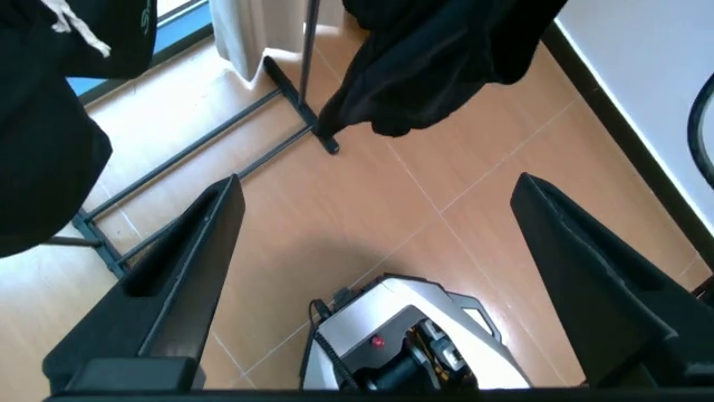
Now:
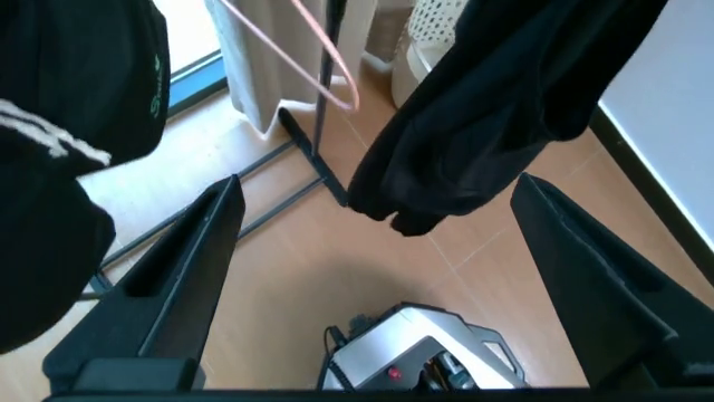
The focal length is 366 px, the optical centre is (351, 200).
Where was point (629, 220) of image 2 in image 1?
[604, 165]
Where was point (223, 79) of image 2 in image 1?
[208, 26]
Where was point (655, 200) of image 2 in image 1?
[628, 145]
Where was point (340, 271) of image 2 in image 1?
[331, 217]
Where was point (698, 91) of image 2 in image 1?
[669, 31]
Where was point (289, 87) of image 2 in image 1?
[275, 34]
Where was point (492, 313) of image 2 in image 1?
[477, 253]
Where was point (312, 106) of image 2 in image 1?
[298, 55]
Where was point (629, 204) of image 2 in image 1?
[604, 150]
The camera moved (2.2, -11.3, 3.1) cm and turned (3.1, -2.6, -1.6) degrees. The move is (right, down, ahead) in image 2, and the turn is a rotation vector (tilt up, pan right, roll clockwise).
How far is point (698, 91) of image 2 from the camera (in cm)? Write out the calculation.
Match in image 1: (669, 31)
Lens distortion: small
Without the rotation = (669, 31) rotated by (-3.1, 2.6, 1.6) degrees = (696, 57)
Disparity in y = 57 - 91 = -34 px
Pixels from centre = 57 - 200 = -143 px
Depth = (focal length * move down - pixels from centre * move ahead) / disparity = (366 * (-11.3) - (-143) * 3.1) / (-34) = (-4135.8 - (-443.3)) / (-34) = -3692.5 / (-34) = 108.6 cm
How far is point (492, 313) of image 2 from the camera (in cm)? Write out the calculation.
Match in image 1: (477, 253)
Lens distortion: small
Without the rotation = (477, 253) rotated by (-3.1, 2.6, 1.6) degrees = (495, 278)
Disparity in y = 278 - 313 = -35 px
Pixels from centre = 278 - 200 = 78 px
Depth = (focal length * move down - pixels from centre * move ahead) / disparity = (366 * (-11.3) - 78 * 3.1) / (-35) = (-4135.8 - 241.8) / (-35) = -4377.6 / (-35) = 125.1 cm
